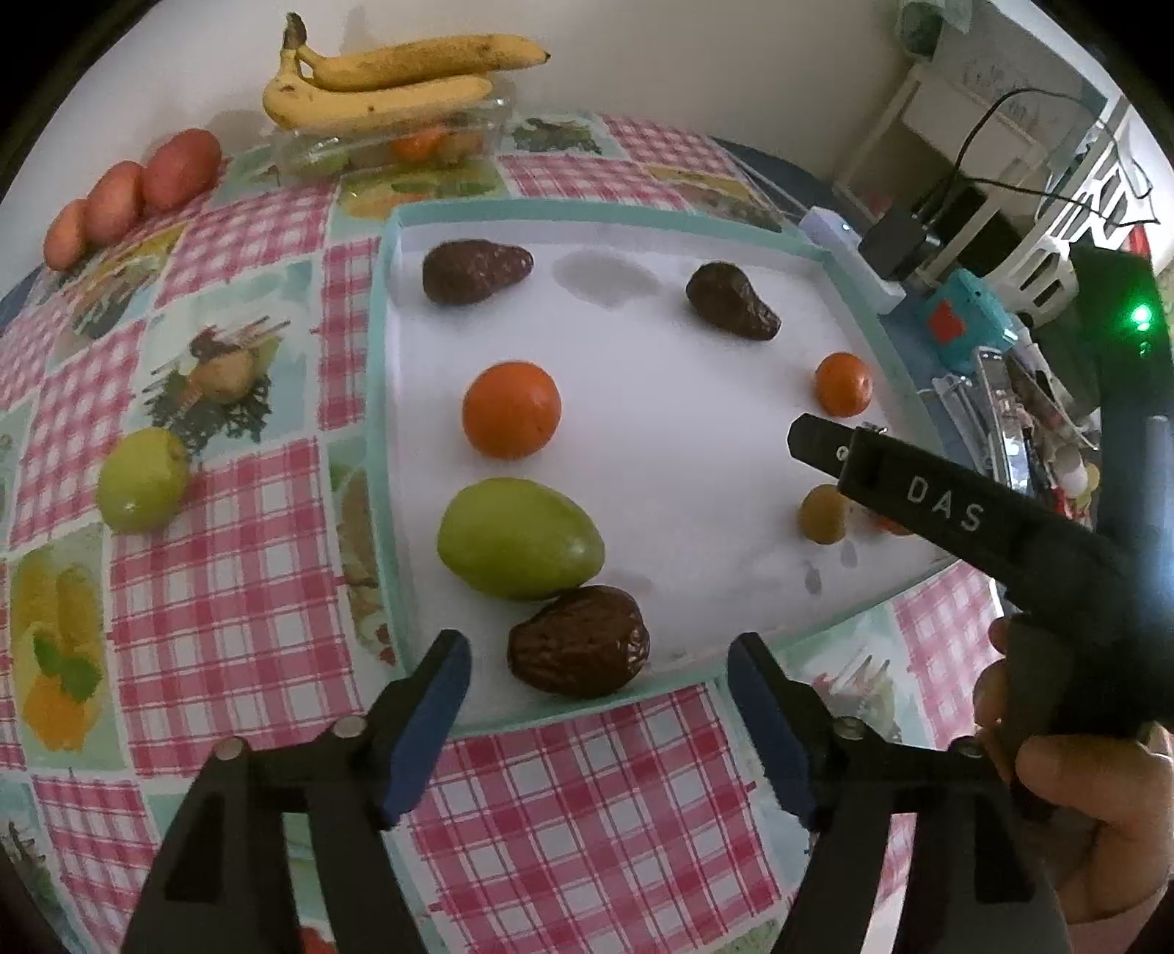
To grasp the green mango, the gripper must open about 4.9 cm.
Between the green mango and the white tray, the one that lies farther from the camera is the white tray.
